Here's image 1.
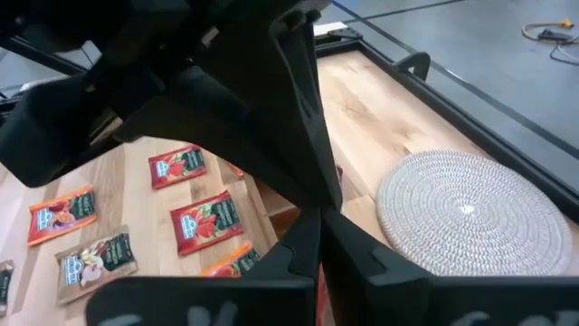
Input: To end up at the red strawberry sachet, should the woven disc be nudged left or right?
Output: left
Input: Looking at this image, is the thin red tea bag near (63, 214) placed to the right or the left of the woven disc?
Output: left
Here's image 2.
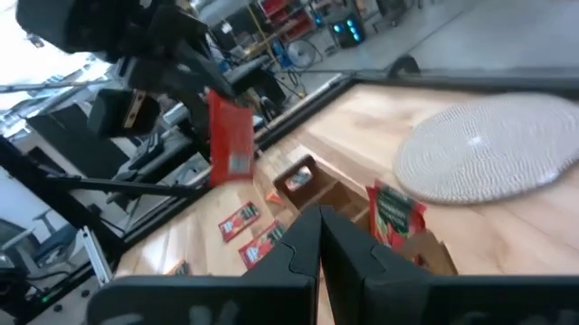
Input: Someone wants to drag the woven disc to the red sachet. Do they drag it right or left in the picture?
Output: left
